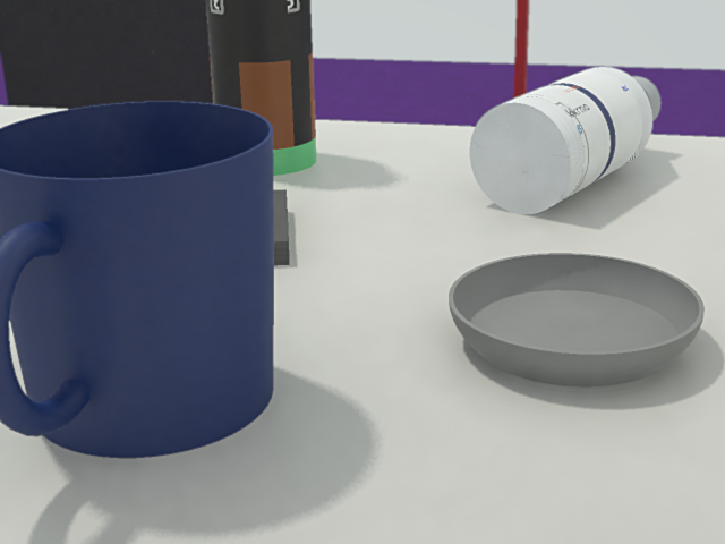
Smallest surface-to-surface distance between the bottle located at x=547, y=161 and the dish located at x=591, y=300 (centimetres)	8.5 cm
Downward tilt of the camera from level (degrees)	22°
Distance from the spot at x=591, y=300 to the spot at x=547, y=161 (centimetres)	11.2 cm
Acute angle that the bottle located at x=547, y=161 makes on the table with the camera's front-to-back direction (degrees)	37°
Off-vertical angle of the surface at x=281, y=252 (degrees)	0°
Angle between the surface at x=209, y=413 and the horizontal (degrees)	87°
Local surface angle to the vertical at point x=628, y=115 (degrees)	23°
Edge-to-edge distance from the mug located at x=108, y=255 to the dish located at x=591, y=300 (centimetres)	6.7 cm
